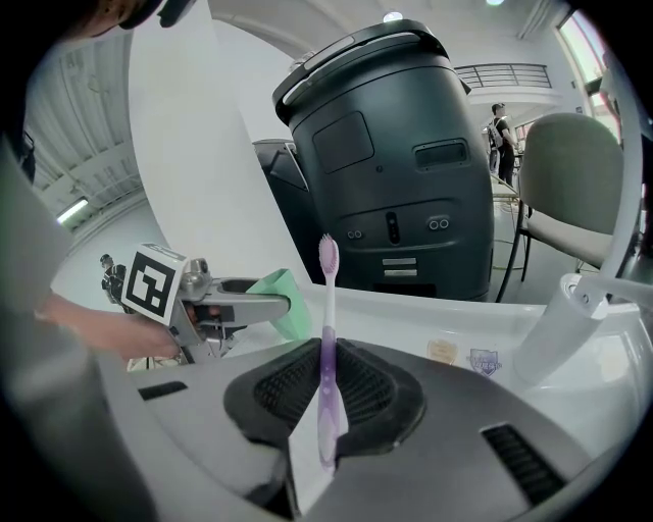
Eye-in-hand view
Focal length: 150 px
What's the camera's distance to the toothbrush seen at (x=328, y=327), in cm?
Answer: The depth is 11.5 centimetres.
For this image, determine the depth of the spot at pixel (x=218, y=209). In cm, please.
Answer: The depth is 24.5 centimetres.
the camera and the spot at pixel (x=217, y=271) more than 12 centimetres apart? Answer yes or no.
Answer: Yes.
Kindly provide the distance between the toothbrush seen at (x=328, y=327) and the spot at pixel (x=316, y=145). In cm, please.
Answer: ~45.9 centimetres
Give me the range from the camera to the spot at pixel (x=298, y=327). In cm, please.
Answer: I'd estimate 19.9 centimetres.
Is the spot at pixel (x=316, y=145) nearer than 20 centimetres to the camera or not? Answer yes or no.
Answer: No.
